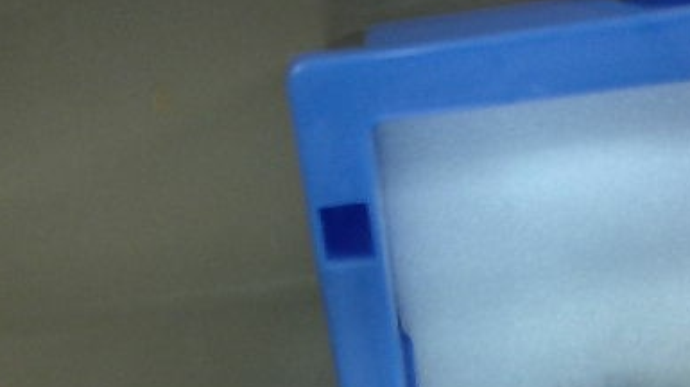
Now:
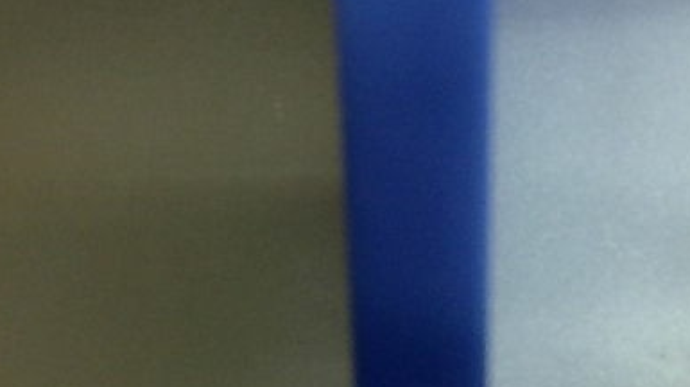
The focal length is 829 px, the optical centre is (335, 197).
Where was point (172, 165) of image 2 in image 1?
[202, 286]
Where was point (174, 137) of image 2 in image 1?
[201, 266]
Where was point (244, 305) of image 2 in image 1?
[263, 379]
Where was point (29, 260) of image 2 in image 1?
[100, 364]
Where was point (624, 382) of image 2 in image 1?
out of view
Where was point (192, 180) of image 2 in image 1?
[217, 294]
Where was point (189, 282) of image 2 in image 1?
[220, 367]
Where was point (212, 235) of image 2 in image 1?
[235, 332]
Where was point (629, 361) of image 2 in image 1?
out of view
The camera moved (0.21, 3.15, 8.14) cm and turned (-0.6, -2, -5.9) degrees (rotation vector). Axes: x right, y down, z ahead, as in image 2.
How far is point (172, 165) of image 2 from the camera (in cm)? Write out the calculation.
In image 1: (202, 286)
Lens distortion: small
Corrected for the turn = (202, 286) rotated by (0.6, 2, 5.9) degrees = (224, 264)
Disparity in y = 264 - 165 = 99 px
Pixels from centre = 264 - 197 = 67 px
Depth = (focal length * move down - pixels from centre * move ahead) / disparity = (829 * 3.15 - 67 * 8.14) / 99 = (2611.35 - 545.38) / 99 = 2065.97 / 99 = 20.9 cm
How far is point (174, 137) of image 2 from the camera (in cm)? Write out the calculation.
In image 1: (201, 266)
Lens distortion: small
Corrected for the turn = (201, 266) rotated by (0.6, 2, 5.9) degrees = (225, 244)
Disparity in y = 244 - 137 = 107 px
Pixels from centre = 244 - 197 = 47 px
Depth = (focal length * move down - pixels from centre * move ahead) / disparity = (829 * 3.15 - 47 * 8.14) / 107 = (2611.35 - 382.58) / 107 = 2228.77 / 107 = 20.8 cm
